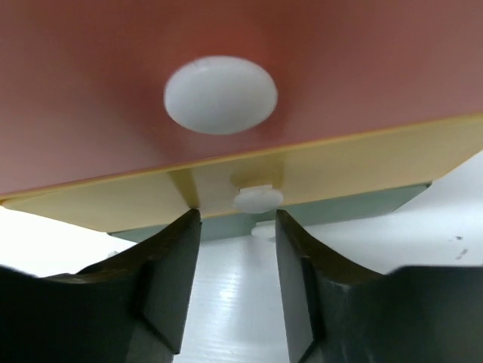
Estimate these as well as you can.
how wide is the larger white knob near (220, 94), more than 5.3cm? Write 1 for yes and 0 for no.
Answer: 0
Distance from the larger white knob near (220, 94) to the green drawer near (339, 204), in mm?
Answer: Roughly 136mm
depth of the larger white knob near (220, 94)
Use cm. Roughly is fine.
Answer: Roughly 6cm
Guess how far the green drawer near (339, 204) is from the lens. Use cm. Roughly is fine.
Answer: Roughly 18cm
